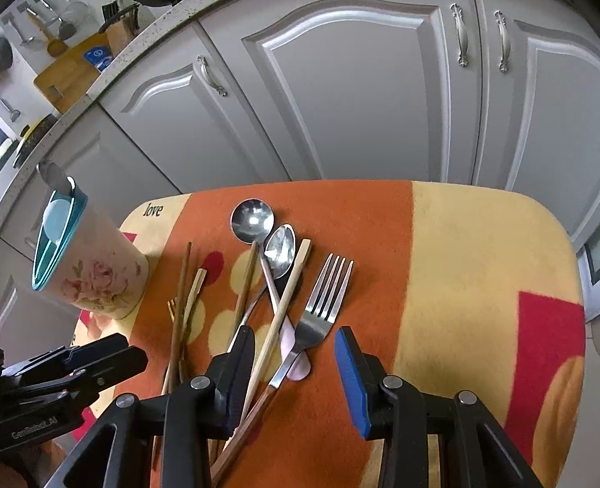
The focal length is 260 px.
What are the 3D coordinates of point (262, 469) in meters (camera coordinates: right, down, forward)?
(-0.023, 0.146, 0.119)

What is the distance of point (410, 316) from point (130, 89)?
73.3 cm

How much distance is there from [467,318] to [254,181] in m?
0.66

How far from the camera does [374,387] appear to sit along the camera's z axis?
0.07 m

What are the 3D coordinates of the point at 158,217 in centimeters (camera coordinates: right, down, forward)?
(-19.6, -4.0, 32.0)

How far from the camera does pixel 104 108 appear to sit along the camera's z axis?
1.689 feet

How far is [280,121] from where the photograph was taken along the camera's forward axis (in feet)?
1.64

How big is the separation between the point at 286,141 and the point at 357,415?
1.833 feet

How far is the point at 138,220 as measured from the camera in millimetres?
347

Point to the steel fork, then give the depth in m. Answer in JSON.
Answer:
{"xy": [324, 302], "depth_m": 0.171}

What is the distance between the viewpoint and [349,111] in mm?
432

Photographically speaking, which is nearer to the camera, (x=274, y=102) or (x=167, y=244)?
(x=167, y=244)

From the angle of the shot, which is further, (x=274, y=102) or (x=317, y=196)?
(x=274, y=102)

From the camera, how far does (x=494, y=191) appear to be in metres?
0.17

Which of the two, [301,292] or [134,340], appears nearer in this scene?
[301,292]

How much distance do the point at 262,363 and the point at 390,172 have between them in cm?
49.7

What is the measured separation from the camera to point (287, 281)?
0.606 feet

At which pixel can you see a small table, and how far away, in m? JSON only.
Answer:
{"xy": [495, 265], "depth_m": 0.142}

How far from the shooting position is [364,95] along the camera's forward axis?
389 mm
